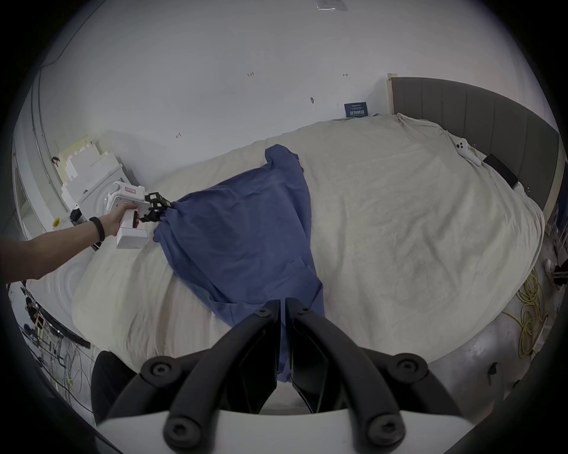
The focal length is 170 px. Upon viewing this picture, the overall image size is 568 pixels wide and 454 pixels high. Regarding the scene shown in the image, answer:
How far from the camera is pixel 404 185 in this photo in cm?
32.9

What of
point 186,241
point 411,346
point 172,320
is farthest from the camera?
point 186,241

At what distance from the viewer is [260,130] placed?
3.392 feet

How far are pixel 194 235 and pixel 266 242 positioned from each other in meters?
0.20

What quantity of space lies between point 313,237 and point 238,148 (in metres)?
0.93

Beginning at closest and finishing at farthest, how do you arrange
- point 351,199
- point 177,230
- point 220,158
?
1. point 351,199
2. point 177,230
3. point 220,158

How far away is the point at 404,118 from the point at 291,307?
108.5 centimetres

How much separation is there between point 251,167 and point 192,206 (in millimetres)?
264

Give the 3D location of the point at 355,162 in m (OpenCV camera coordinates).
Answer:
(0.213, -0.194, 0.451)

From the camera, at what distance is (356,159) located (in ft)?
1.53

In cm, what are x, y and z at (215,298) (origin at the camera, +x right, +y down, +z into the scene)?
(-11.0, 11.6, 24.2)

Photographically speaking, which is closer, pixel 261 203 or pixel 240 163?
pixel 261 203

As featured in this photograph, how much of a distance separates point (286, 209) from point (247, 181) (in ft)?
0.64

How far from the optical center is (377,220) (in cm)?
28.3

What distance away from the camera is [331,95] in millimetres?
885

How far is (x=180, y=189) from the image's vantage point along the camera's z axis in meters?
0.71

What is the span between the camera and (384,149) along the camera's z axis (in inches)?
18.58

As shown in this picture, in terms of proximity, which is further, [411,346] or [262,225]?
[262,225]

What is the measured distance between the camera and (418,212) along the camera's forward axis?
26.5 centimetres

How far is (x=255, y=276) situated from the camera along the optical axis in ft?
0.83

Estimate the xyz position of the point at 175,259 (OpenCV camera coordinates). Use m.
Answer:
(-0.247, 0.073, 0.328)

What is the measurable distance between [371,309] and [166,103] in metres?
1.51

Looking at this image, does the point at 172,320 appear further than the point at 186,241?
No
